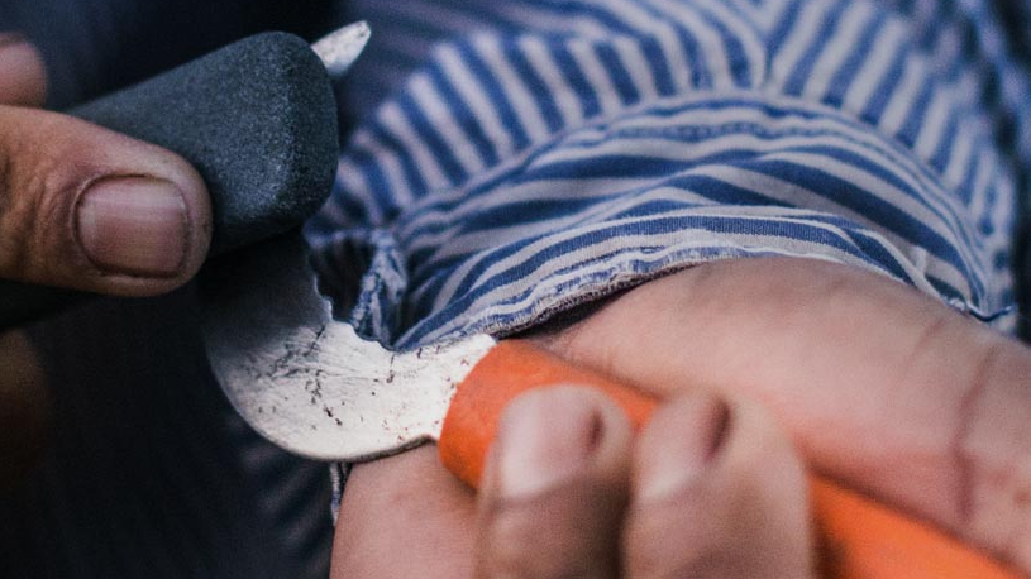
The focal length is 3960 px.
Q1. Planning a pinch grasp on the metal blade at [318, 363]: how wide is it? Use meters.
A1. roughly 0.020m

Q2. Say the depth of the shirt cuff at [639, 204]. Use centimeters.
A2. roughly 54.3cm

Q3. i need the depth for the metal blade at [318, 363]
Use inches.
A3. roughly 21.6in

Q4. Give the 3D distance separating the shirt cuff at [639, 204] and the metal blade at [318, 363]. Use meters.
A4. roughly 0.050m

